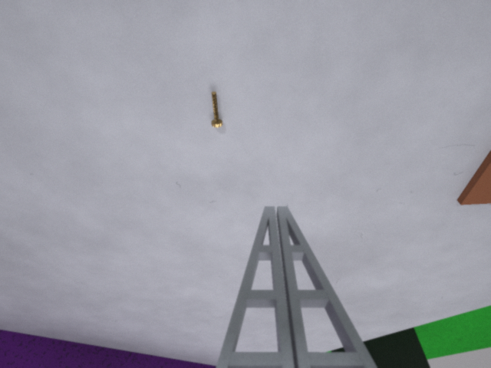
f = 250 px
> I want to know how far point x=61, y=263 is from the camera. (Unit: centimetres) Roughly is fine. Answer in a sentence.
Relative to the camera, point x=61, y=263 sits at a depth of 30 centimetres.
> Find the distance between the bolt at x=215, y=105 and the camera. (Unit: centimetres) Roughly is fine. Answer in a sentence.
From the lens, the bolt at x=215, y=105 is about 15 centimetres away.
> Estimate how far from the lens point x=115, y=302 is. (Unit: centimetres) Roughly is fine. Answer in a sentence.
Looking through the camera, point x=115, y=302 is about 38 centimetres away.
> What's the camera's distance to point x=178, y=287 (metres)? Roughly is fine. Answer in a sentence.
The z-distance from the camera to point x=178, y=287 is 0.34 metres.
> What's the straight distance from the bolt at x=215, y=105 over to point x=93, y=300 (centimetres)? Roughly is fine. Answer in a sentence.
The 3D distance between the bolt at x=215, y=105 and point x=93, y=300 comes to 38 centimetres.
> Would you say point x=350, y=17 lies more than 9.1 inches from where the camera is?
no
